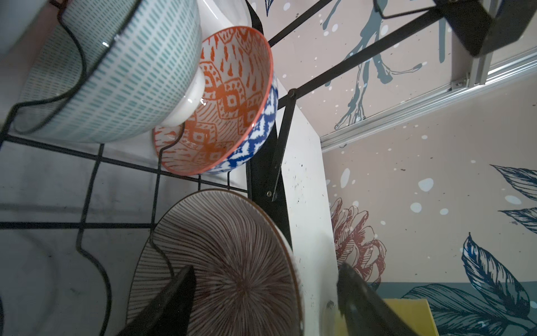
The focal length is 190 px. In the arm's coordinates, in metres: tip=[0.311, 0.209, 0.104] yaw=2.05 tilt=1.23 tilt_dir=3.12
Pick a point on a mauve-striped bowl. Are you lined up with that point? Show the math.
Mauve-striped bowl: at (226, 250)
Spot straight below the gripper: (265, 273)
Offset right in the image: about 0.015 m, ignoring height (the point only appears left of the landing spot because of the viewpoint)
Offset up in the image: about 0.015 m
Image right, in the arm's axes = (cos(yaw), sin(yaw)) = (cos(2.05), sin(2.05)) = (-0.461, 0.887)
Image up, in the arm's axes = (-sin(yaw), cos(yaw)) = (-0.887, -0.461)
Move = offset right * image right + offset up * image up = 0.015 * (-0.461, 0.887) + 0.015 * (-0.887, -0.461) = (-0.020, 0.006) m
Goal = tip + move = (0.311, 0.209) + (-0.020, 0.006) = (0.291, 0.215) m
Length of the move = sqrt((-0.020)^2 + 0.006^2) = 0.021 m
Lined up (within 0.02 m)? 0.021 >= 0.02, so no
